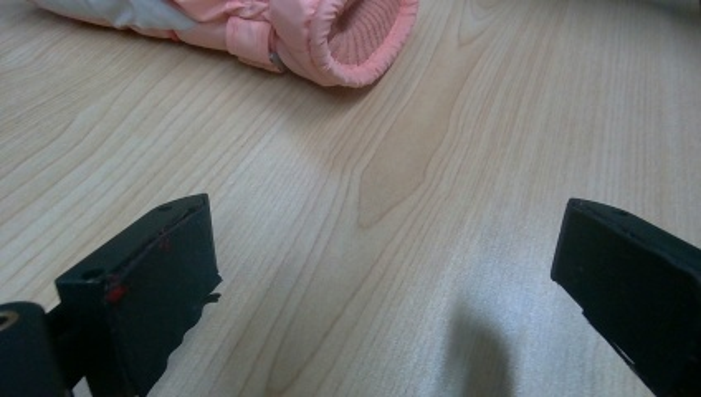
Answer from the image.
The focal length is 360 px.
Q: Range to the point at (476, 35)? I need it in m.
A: 0.200
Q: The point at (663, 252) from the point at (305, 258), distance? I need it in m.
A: 0.089
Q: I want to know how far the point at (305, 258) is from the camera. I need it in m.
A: 0.117
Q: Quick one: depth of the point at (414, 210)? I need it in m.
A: 0.130
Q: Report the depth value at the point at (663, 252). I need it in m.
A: 0.061
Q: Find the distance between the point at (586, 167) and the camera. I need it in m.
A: 0.146
